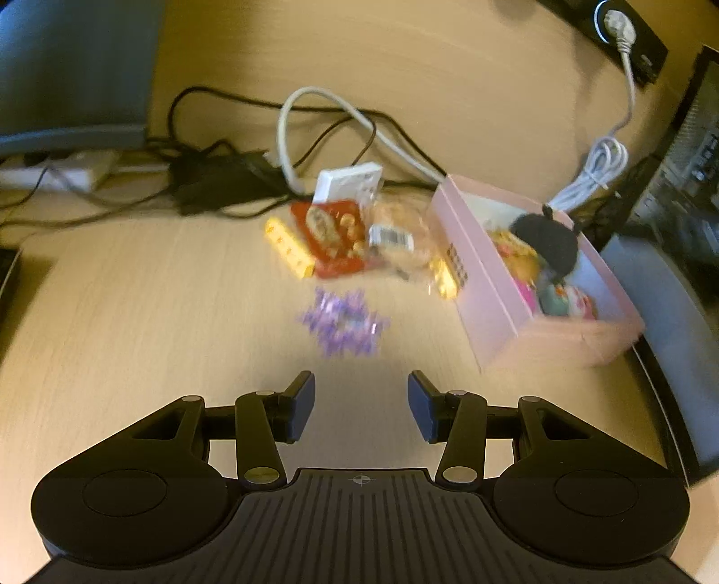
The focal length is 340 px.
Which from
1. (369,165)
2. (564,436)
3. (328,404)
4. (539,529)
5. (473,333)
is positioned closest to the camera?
(539,529)

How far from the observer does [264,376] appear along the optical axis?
0.194 meters

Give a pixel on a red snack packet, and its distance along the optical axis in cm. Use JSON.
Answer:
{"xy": [332, 234], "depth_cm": 27.3}

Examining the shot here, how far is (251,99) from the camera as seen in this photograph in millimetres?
269

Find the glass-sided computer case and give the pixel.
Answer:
(674,216)

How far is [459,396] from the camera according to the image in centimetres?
9.7

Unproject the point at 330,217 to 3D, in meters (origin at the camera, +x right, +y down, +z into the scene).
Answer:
(-0.027, -0.065, 0.282)

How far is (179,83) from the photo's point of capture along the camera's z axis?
0.258m

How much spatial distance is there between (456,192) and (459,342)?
5.50 inches

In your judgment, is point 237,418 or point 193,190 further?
point 193,190

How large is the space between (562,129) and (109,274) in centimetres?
49.6

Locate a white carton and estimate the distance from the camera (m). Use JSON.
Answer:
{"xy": [347, 182], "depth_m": 0.301}

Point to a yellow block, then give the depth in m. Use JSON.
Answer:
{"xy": [290, 247], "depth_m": 0.262}

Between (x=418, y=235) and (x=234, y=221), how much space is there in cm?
15.9

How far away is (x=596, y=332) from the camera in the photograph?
0.244 meters

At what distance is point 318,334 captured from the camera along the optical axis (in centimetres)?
22.6

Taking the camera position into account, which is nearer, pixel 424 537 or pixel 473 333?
pixel 424 537

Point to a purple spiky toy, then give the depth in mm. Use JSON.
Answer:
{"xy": [343, 321], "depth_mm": 240}

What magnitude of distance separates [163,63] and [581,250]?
512 millimetres

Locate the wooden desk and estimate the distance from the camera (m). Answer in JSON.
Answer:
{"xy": [134, 314], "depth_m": 0.187}

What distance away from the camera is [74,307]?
171 mm

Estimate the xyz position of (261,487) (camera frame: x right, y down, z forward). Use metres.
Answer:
(-0.020, 0.039, 0.058)

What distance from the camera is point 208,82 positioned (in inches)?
10.43
